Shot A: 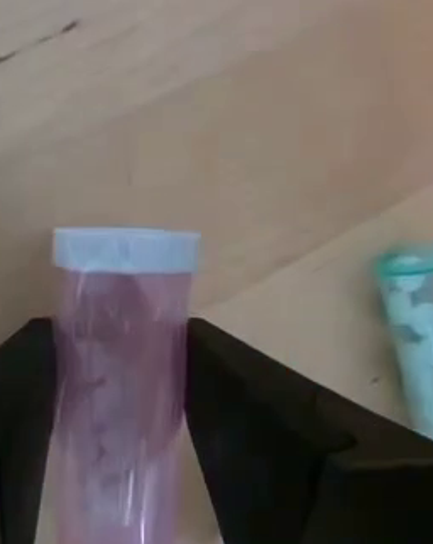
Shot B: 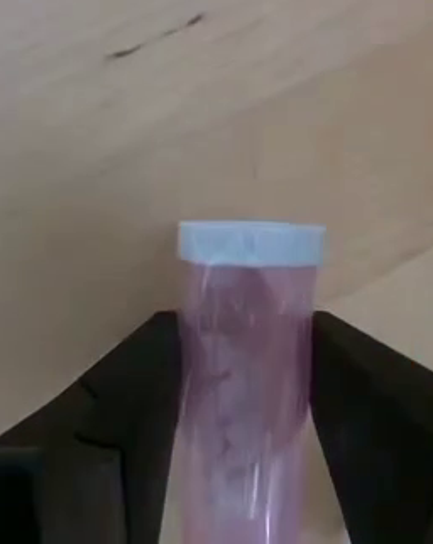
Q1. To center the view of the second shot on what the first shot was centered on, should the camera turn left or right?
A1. right

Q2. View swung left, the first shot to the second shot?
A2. yes

